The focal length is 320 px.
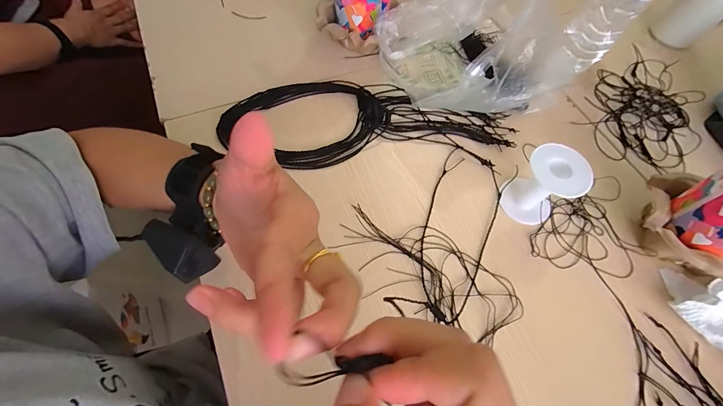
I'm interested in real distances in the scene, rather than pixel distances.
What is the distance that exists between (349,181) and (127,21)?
82.0 centimetres

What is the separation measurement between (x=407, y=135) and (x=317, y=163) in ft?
0.376

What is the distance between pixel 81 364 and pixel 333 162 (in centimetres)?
26.7

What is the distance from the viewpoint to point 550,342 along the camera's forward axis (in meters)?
0.288

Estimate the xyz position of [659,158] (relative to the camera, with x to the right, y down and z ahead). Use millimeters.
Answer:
(377, -56, 400)

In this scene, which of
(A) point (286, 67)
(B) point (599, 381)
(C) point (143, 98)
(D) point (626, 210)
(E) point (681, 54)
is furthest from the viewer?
(C) point (143, 98)

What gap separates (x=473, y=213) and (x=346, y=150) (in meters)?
0.159

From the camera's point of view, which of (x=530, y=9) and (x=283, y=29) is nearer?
(x=530, y=9)

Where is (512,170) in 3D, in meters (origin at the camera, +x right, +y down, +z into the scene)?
(0.175, -0.038, 0.368)

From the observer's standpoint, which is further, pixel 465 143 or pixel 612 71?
pixel 612 71

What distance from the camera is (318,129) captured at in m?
0.379

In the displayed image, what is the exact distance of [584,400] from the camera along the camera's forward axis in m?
0.270

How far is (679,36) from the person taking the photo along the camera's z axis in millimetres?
504

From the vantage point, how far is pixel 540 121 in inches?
16.18

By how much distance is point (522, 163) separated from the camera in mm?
377

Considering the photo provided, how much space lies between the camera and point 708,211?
0.282 metres

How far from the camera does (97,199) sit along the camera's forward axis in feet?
0.878

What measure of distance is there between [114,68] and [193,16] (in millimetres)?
354

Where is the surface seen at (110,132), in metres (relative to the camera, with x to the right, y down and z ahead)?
(-0.234, -0.066, 0.295)

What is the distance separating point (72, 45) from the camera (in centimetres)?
66.8

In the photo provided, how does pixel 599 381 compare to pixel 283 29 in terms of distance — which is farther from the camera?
pixel 283 29

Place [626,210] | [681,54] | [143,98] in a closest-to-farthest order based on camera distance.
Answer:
[626,210] < [681,54] < [143,98]

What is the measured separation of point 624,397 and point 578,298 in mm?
84
